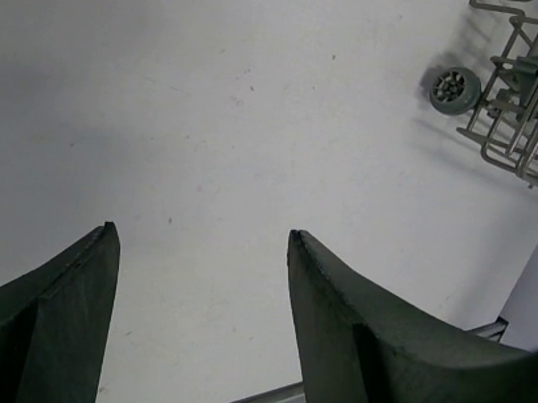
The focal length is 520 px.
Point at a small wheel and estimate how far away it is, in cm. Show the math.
Pixel: (455, 90)
Edge pixels: (430, 91), (480, 91)
Size in pixels = 480 - 430 = 50 px
True size ≈ 3.4 cm
Depth = focal length * true size / size in pixels = 520 * 3.4 / 50 = 35.4 cm
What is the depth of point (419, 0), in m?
0.35
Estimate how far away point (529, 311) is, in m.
0.81
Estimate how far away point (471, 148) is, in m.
0.49
